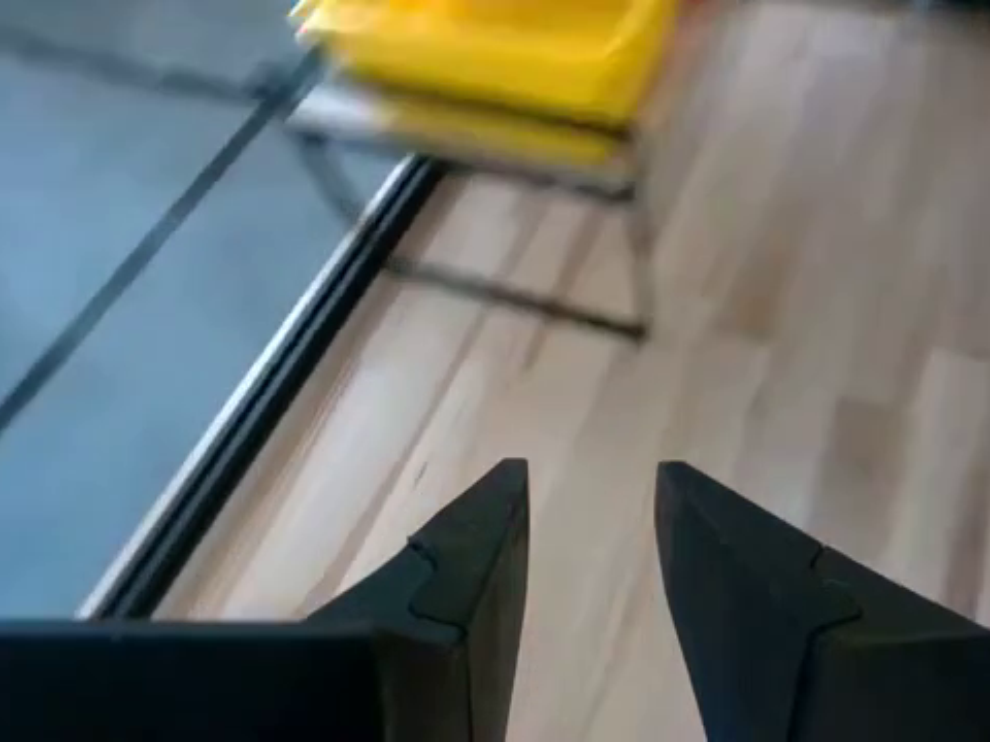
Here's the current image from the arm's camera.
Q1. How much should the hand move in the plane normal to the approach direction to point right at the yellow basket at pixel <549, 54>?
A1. Left: 0.008 m / up: 0.086 m

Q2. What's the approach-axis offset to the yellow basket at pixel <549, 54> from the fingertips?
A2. About 0.199 m

